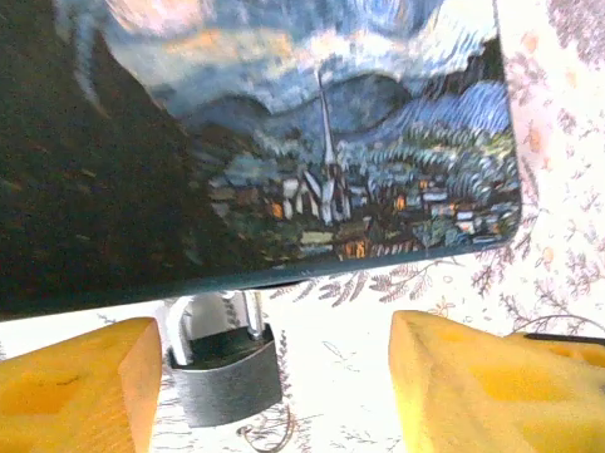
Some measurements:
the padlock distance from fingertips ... 57 mm
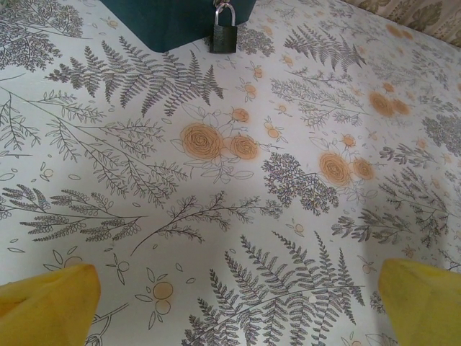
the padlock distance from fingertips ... 286 mm
